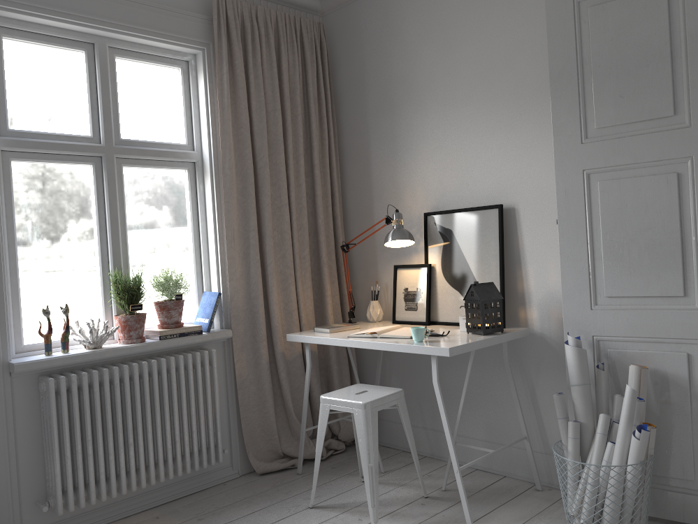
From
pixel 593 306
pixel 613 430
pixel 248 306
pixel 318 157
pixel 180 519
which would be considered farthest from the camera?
pixel 318 157

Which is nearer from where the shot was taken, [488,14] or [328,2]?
[488,14]

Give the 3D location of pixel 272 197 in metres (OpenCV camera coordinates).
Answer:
(-0.44, -0.37, 3.56)

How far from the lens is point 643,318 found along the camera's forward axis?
2.56 m

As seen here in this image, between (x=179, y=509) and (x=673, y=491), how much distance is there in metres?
2.22

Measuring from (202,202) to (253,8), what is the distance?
1157 mm

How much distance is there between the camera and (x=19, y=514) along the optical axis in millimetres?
2664

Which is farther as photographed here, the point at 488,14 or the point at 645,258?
the point at 488,14

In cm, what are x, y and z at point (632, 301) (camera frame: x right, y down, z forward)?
(118, 16, 259)

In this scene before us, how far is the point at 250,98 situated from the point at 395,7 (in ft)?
3.26

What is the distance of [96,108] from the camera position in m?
3.07

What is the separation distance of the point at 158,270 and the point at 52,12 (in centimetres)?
132

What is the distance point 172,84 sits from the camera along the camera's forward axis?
338 centimetres

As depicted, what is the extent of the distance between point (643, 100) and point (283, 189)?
6.25 ft

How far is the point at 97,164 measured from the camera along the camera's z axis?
10.0ft

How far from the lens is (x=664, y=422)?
2.53 meters

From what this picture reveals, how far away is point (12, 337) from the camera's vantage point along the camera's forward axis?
275cm

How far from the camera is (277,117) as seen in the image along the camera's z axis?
11.7ft

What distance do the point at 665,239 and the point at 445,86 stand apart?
1.42m

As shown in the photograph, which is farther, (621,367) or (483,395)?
(483,395)

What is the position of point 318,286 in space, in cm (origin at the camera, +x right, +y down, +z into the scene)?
(-19, 15, 377)

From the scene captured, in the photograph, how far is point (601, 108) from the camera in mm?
2613

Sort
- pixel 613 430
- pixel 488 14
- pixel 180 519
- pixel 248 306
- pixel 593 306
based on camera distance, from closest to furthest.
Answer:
1. pixel 613 430
2. pixel 593 306
3. pixel 180 519
4. pixel 488 14
5. pixel 248 306
